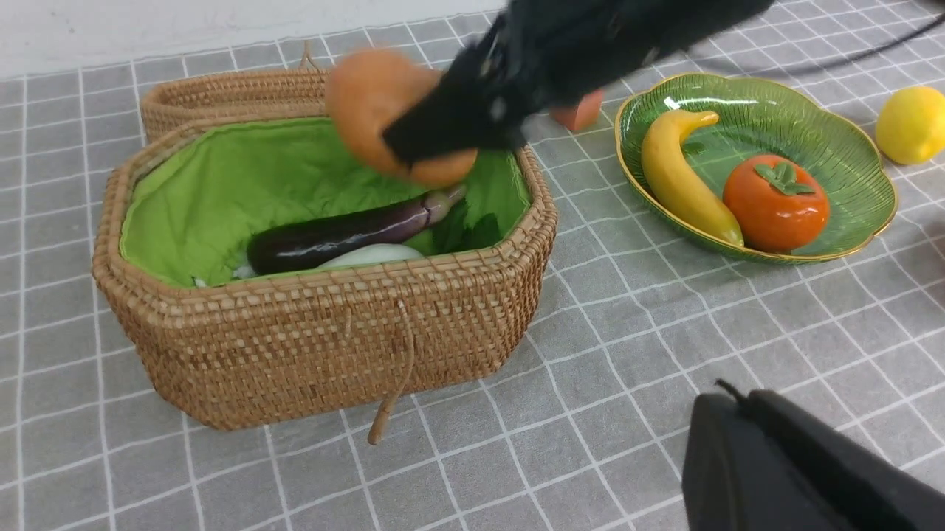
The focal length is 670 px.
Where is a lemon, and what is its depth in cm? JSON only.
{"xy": [912, 124], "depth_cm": 67.6}
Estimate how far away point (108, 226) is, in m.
0.393
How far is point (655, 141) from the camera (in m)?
0.621
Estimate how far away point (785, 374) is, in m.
0.520
